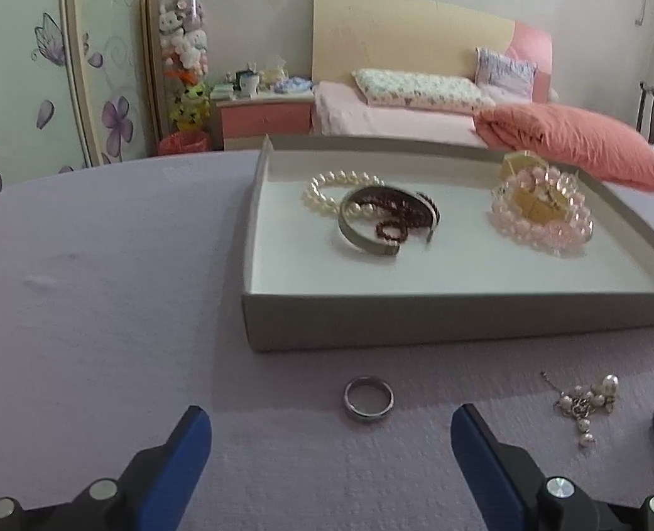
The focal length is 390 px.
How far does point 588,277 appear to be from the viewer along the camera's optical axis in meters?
0.237

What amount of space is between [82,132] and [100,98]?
0.202 meters

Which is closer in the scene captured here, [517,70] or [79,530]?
[79,530]

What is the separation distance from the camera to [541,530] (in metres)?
0.055

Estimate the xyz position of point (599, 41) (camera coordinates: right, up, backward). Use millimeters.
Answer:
(1883, 1674, -1874)

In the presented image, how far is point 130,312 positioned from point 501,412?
19.6 cm

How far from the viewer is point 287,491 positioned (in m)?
0.122

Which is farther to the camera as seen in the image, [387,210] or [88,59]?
[88,59]

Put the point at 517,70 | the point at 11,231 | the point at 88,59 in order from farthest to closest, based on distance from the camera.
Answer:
the point at 517,70
the point at 88,59
the point at 11,231

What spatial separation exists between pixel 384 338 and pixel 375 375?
1.8cm

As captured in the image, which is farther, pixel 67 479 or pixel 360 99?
pixel 360 99

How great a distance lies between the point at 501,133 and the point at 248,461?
150.1cm

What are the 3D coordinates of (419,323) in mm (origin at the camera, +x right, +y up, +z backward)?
(42, -26, -169)

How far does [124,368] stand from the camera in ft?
0.534

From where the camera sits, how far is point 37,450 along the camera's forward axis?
0.121 m

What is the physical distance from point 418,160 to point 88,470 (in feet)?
1.093

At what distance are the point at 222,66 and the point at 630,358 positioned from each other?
220.0 centimetres

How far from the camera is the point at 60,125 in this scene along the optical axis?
3.301ft

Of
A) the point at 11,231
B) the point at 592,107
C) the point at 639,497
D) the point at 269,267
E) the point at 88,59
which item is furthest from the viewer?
the point at 592,107

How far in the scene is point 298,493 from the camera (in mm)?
122

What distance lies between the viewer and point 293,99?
173.4 cm

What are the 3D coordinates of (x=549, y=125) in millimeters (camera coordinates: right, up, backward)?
(718, 484, -1058)

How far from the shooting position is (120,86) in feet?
4.726
